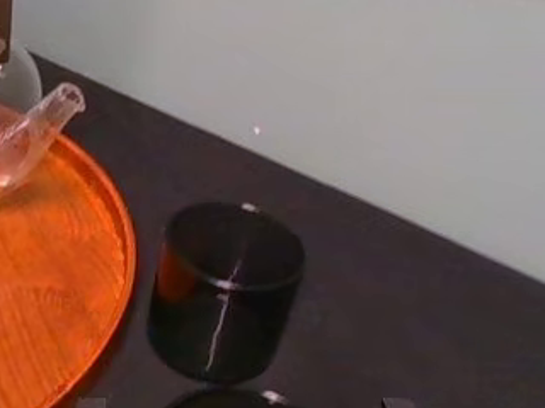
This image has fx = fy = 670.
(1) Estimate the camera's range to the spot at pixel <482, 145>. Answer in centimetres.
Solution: 45.6 centimetres
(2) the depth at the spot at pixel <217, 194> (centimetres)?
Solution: 45.2 centimetres
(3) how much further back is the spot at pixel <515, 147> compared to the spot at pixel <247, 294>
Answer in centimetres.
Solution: 16.4 centimetres
